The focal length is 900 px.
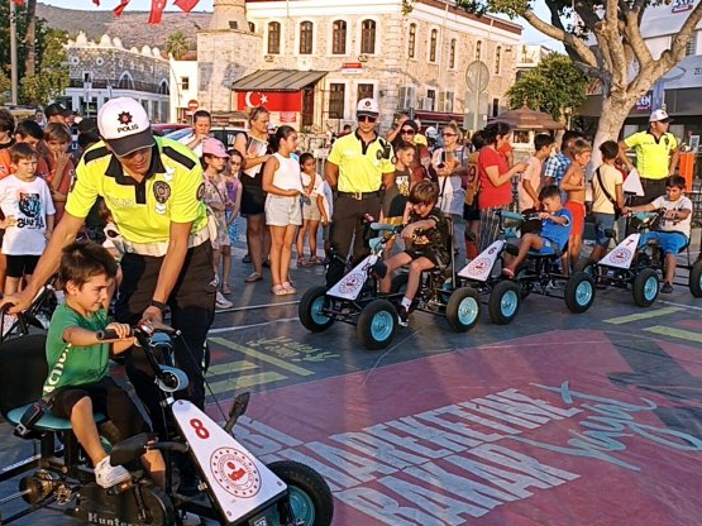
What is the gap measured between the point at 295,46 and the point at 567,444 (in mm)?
50250

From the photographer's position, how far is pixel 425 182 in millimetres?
7666

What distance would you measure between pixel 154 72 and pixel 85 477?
72.9 meters

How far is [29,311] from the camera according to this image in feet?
18.0

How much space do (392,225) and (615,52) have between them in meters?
8.94

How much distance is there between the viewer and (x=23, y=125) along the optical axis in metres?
8.60

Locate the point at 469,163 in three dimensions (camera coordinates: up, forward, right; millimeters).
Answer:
(1227, 11135, 1470)

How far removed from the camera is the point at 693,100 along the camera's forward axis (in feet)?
99.1

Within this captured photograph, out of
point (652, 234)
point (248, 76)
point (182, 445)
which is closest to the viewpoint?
point (182, 445)

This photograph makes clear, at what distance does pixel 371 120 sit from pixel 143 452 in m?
5.77

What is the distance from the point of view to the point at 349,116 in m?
51.8

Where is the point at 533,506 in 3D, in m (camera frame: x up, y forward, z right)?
(-1.19, 4.39, 0.89)

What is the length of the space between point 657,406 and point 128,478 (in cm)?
385

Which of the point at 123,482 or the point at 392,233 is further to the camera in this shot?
the point at 392,233

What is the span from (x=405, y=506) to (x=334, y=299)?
3281 millimetres

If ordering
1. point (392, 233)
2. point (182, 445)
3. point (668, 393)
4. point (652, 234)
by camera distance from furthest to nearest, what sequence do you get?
point (652, 234), point (392, 233), point (668, 393), point (182, 445)

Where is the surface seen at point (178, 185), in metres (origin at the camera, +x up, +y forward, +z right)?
(0.36, 4.20, -0.80)

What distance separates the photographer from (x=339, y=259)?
8283 mm

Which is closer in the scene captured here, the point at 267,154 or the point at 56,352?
the point at 56,352

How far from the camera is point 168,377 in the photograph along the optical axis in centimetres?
353

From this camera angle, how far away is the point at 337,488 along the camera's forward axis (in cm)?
452

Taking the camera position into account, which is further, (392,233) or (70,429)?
(392,233)

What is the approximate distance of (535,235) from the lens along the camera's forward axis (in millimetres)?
8672
